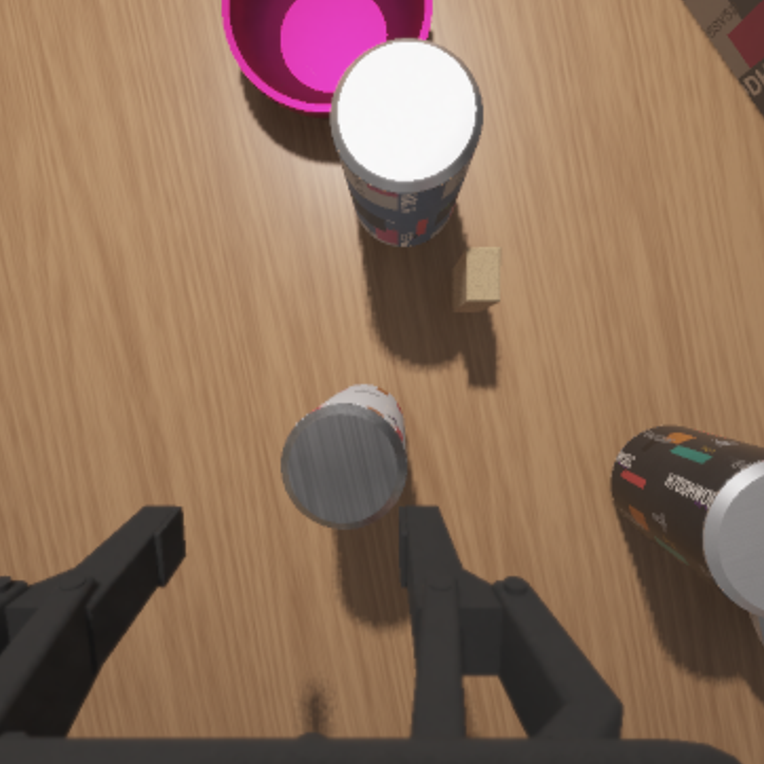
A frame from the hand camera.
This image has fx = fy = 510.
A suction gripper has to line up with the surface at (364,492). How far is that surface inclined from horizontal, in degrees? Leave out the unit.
0
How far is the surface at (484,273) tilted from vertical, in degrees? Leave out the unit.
90
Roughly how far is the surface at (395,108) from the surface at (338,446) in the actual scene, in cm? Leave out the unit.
14.4
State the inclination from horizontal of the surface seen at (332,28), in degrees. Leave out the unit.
0
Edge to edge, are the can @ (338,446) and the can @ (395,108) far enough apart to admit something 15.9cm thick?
No
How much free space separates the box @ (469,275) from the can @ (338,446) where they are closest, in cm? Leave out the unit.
6.7
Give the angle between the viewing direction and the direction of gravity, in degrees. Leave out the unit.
4
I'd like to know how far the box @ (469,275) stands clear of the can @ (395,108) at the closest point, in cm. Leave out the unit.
2.4
